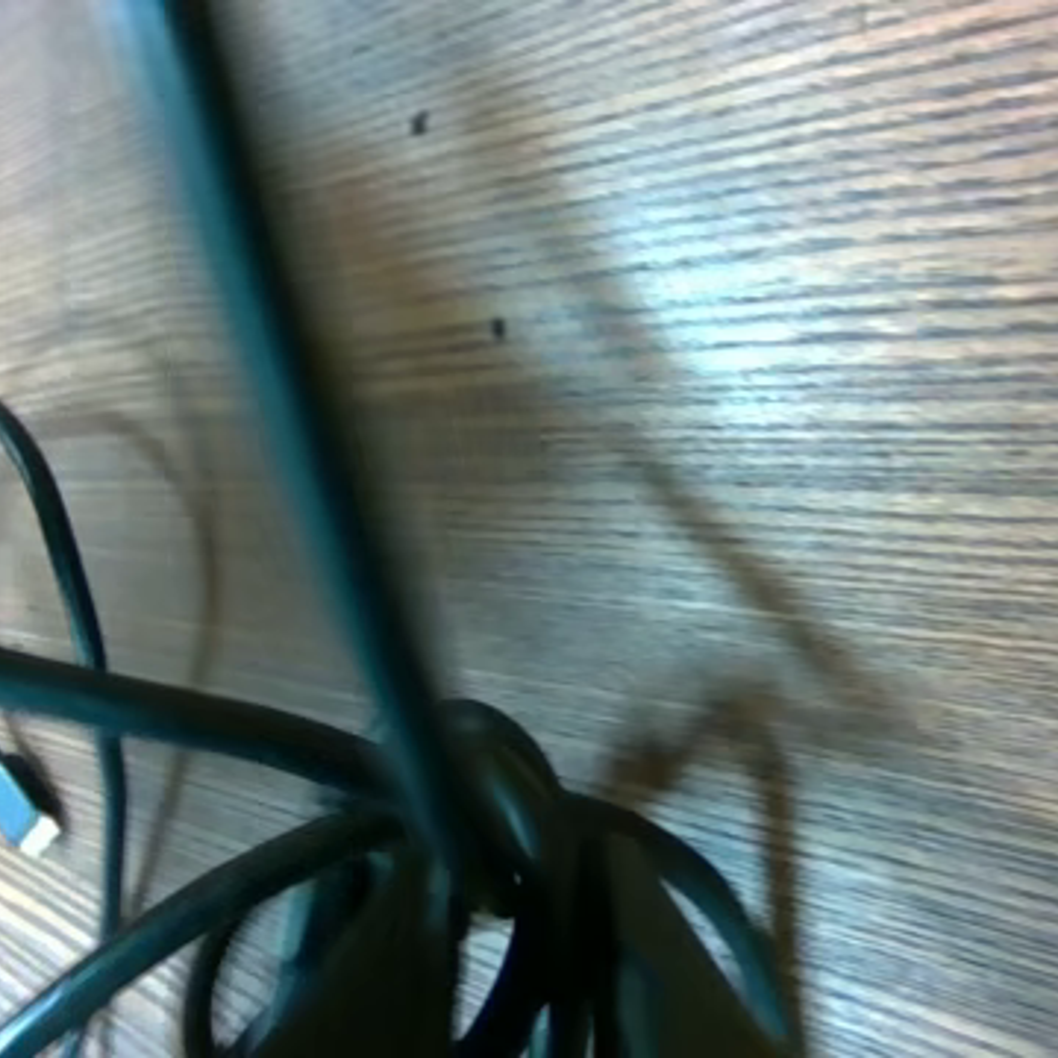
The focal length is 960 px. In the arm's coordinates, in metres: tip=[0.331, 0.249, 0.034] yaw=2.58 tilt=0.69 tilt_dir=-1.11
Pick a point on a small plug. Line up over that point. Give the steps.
Small plug: pixel (16, 794)
Where the gripper would land: (568, 852)
Error right in the image ≈ -0.203 m
Error up in the image ≈ -0.052 m, ignoring height (the point only appears above the landing spot because of the viewpoint)
Image right, in the arm's axes = (cos(yaw), sin(yaw)) = (cos(2.58), sin(2.58)) = (-0.846, 0.533)
Image up, in the arm's axes = (-sin(yaw), cos(yaw)) = (-0.533, -0.846)
Move = error right × image right + error up × image up = -0.203 × (-0.846, 0.533) + (-0.052) × (-0.533, -0.846) = (0.199, -0.064) m
New position = tip + move = (0.331, 0.249) + (0.199, -0.064) = (0.530, 0.185) m
Distance to move = √(0.199² + (-0.064)²) = 0.209 m
Lined up already (within 0.02 m)? 0.209 ≥ 0.02, so no
